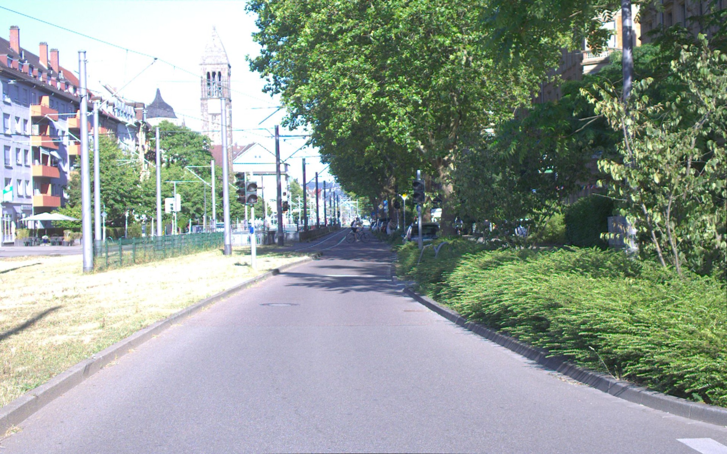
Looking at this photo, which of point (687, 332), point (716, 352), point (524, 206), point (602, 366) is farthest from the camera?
point (524, 206)

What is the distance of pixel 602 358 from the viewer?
1259 cm

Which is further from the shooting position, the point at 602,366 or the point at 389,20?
the point at 389,20

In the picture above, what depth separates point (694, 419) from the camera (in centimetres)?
994

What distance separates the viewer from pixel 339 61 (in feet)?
148

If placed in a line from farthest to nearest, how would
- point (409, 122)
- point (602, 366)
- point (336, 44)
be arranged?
point (336, 44) > point (409, 122) > point (602, 366)

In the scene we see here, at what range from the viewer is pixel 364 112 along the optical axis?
4559 centimetres

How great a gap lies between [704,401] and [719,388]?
2.42ft

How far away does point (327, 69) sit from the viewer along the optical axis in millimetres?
47563

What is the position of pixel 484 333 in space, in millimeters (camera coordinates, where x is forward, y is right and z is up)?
(18367, 1743, -1568)

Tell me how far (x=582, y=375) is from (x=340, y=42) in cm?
3668

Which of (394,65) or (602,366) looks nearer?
(602,366)

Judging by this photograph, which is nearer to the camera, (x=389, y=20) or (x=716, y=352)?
(x=716, y=352)

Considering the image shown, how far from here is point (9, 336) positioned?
18827mm

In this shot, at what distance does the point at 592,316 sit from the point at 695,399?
2.26 m

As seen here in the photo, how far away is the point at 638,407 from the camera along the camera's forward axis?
10770 mm

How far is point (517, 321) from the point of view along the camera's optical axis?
1646 centimetres

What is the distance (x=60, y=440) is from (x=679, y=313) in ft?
19.0

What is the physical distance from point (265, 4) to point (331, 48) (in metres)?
5.35

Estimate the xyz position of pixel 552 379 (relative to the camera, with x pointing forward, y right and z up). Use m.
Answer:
(13.18, 1.95, -1.59)

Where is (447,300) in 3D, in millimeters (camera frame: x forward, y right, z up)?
(25500, 1692, -1534)

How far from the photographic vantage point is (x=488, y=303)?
18.6 m

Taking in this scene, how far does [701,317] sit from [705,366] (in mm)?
1294
